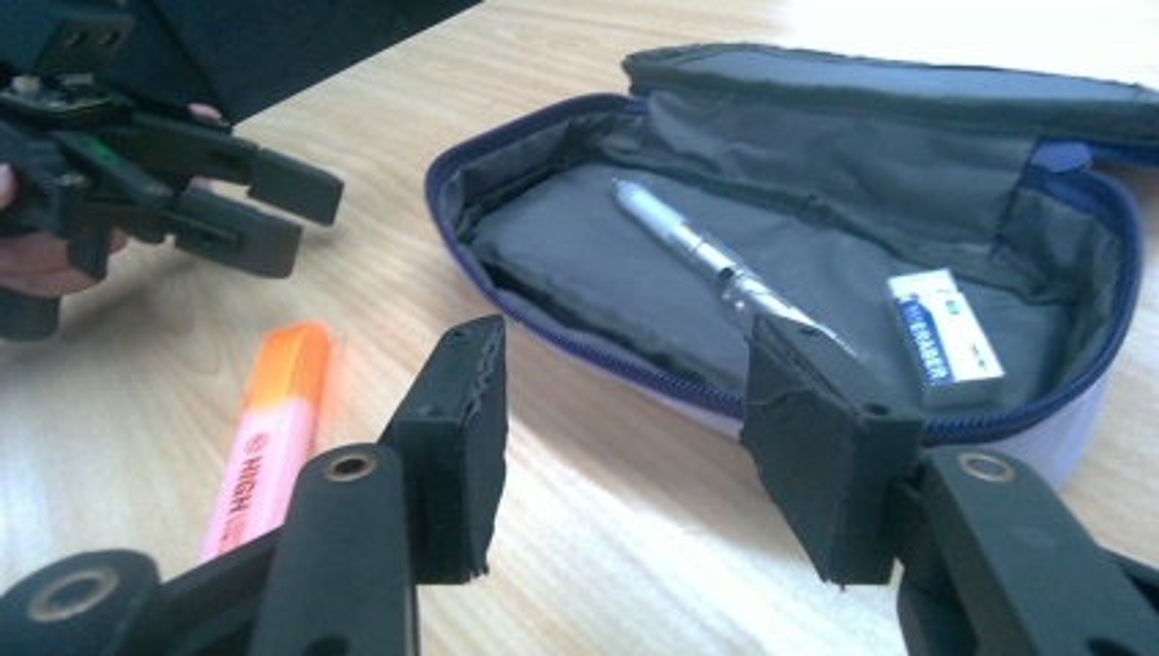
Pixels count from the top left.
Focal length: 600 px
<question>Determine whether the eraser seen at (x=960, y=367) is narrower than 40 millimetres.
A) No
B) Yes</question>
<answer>B) Yes</answer>
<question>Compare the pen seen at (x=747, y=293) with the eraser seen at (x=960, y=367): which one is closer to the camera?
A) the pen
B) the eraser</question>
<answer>B) the eraser</answer>
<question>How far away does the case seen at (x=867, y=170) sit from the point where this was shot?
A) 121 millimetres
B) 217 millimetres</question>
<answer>B) 217 millimetres</answer>
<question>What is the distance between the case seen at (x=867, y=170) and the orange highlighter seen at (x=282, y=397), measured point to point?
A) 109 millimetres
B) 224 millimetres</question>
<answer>B) 224 millimetres</answer>
